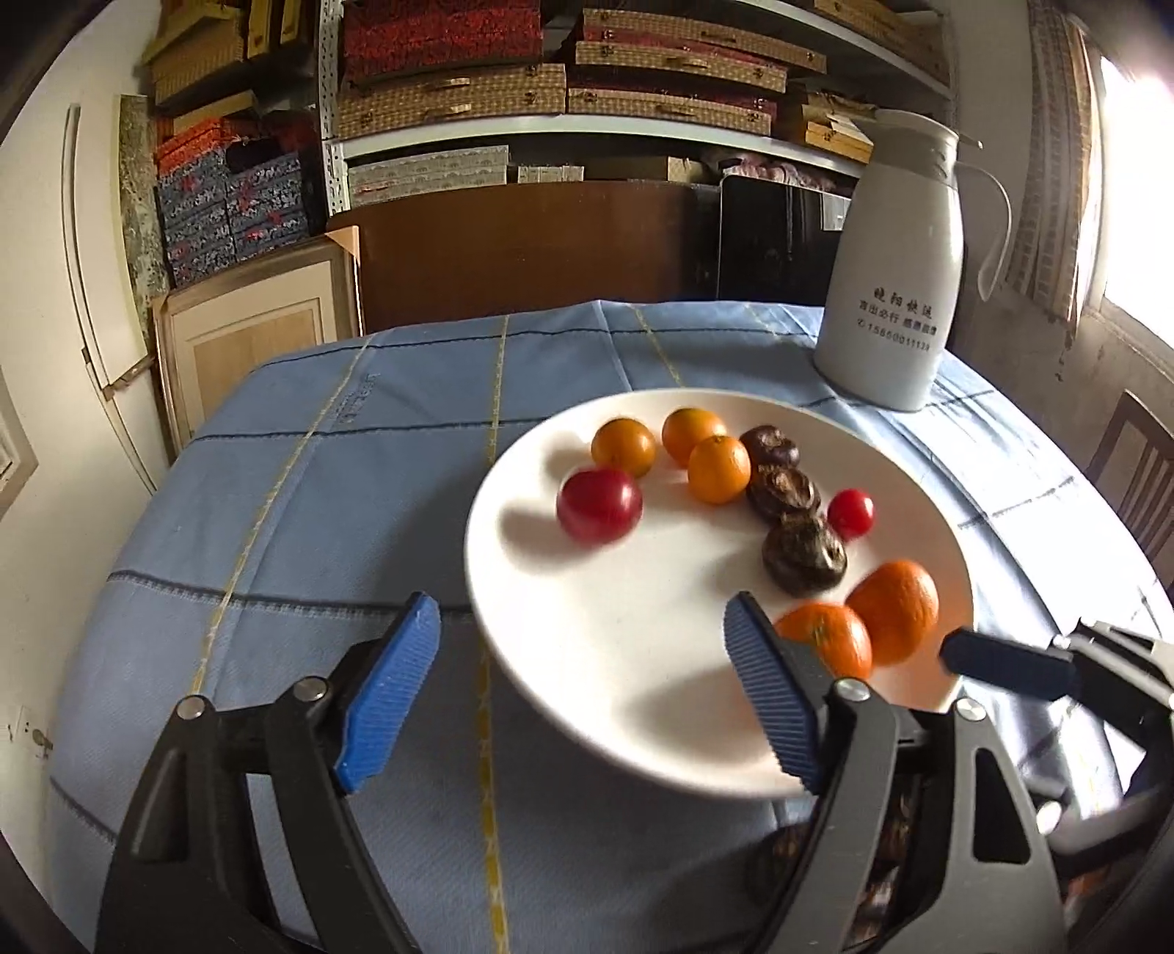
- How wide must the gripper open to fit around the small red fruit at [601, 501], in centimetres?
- 4.0 cm wide.
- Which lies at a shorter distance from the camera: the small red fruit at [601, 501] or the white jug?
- Pretty sure it's the small red fruit.
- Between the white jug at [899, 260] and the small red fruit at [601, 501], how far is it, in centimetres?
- That's roughly 35.1 cm.
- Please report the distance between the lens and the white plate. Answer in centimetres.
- It's 18.3 cm away.
